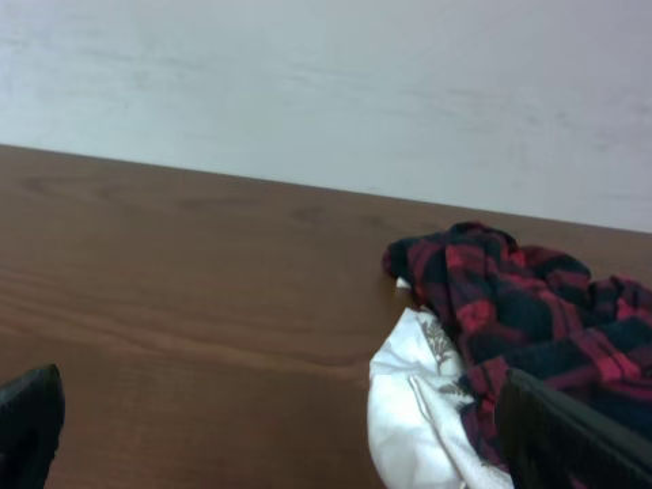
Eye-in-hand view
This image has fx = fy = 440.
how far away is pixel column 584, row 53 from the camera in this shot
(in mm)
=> 549 millimeters.
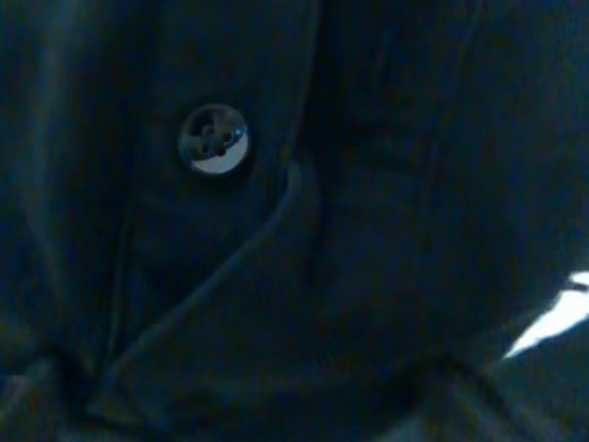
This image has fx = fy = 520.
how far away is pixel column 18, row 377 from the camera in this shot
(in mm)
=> 74 millimeters.
